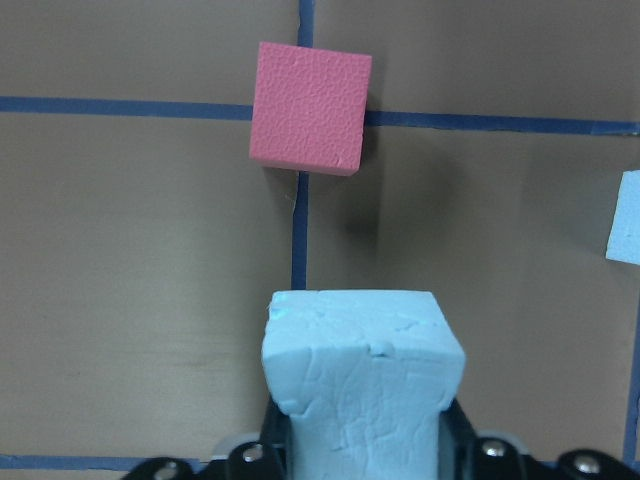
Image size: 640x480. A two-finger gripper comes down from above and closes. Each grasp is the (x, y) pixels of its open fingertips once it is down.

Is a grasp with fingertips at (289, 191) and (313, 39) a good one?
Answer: Yes

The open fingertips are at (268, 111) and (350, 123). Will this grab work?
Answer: No

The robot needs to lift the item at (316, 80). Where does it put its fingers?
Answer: [[240, 109], [377, 125]]

